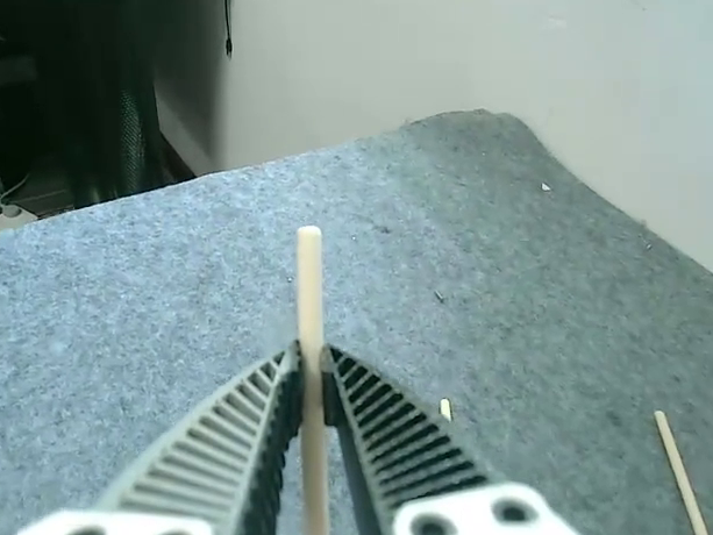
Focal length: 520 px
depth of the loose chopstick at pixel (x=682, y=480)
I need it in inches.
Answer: 12.5 inches.
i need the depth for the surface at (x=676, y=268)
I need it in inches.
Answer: 18.5 inches.
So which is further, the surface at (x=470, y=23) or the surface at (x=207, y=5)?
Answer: The surface at (x=207, y=5).
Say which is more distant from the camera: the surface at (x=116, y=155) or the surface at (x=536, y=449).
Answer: The surface at (x=116, y=155).
